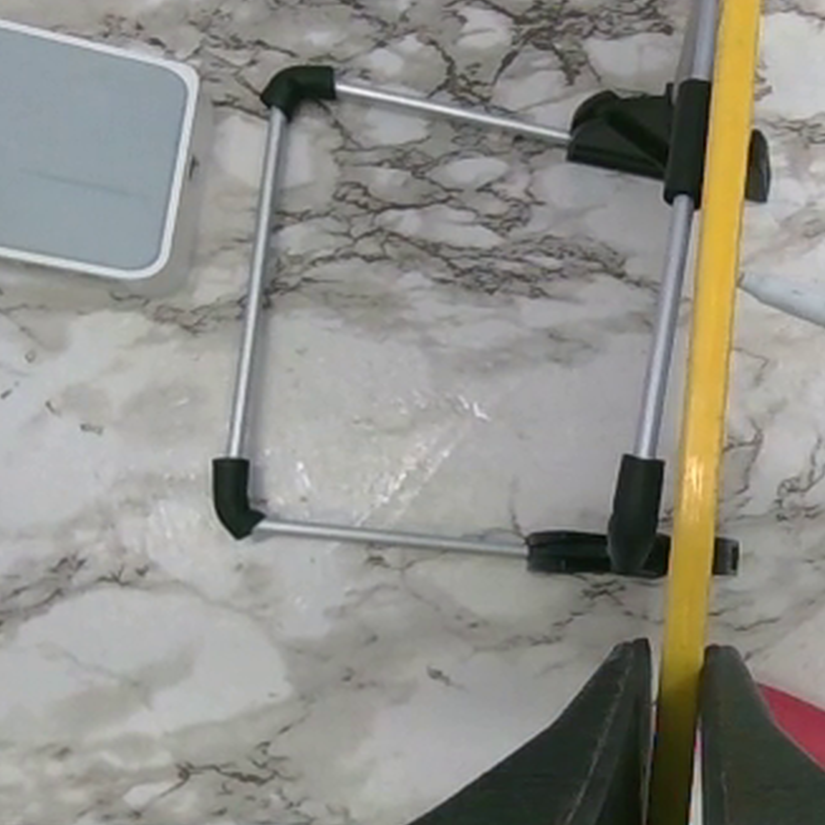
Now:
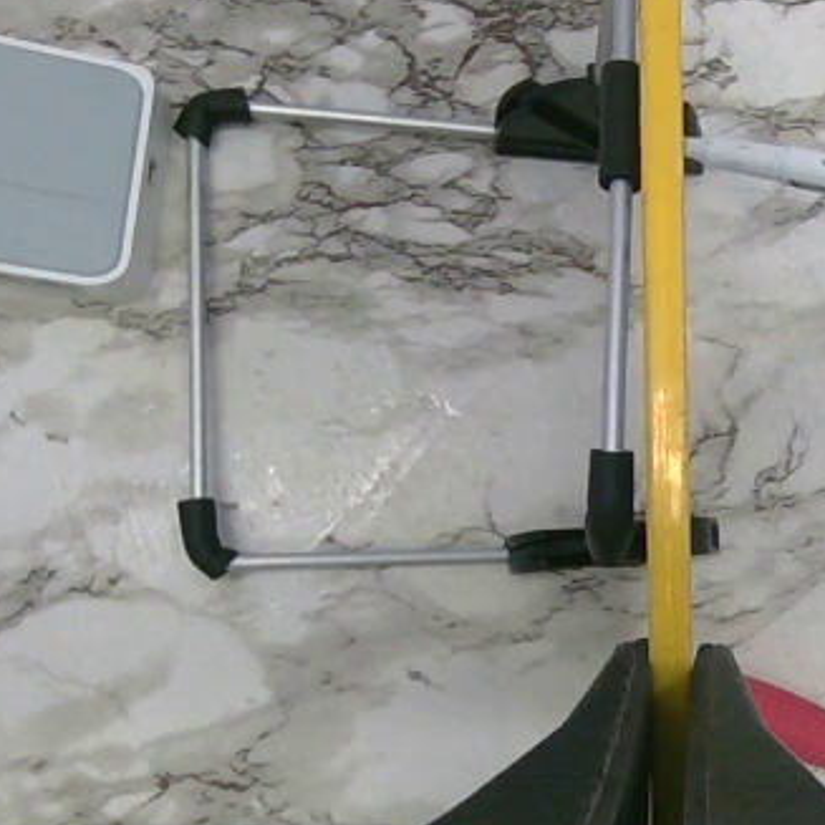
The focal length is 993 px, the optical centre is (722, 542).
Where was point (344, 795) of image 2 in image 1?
[361, 791]
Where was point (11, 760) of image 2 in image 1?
[36, 746]
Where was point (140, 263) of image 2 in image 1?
[178, 259]
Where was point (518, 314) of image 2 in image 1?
[548, 318]
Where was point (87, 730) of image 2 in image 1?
[110, 718]
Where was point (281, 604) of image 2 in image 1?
[305, 599]
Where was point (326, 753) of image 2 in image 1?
[345, 748]
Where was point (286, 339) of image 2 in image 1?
[318, 337]
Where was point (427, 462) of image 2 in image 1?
[454, 463]
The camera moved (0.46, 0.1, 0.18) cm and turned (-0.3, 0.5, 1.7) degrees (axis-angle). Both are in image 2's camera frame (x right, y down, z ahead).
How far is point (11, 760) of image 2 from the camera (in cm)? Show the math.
In image 1: (36, 746)
Lens distortion: too large to triangulate
Depth ~ 30.3 cm
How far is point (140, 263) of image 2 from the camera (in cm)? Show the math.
In image 1: (178, 259)
Lens distortion: too large to triangulate
Depth ~ 30.9 cm
